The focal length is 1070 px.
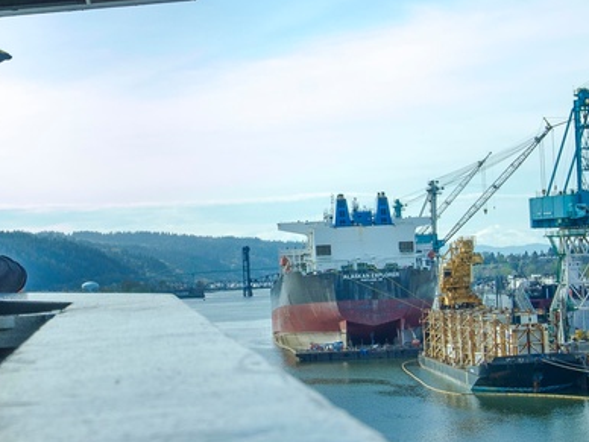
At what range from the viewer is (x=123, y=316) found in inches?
79.0

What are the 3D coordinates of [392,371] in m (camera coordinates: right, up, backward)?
(3.79, -5.86, -42.02)

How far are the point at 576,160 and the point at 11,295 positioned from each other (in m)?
48.3

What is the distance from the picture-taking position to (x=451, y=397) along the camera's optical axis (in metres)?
34.7

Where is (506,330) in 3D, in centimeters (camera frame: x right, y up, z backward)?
(737, -382, -3783)

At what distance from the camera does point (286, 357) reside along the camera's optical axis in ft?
141

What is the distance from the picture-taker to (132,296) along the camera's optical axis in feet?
8.72

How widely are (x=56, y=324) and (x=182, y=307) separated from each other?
1.33 feet

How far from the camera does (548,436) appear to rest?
28.3 meters

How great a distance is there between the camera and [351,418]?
0.76 meters

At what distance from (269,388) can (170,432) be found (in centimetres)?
18

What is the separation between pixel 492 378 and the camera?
35.2 meters

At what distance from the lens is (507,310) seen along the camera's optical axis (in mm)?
45649

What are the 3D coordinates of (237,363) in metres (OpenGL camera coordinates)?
(-0.06, -0.15, -1.14)

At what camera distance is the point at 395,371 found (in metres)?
42.0
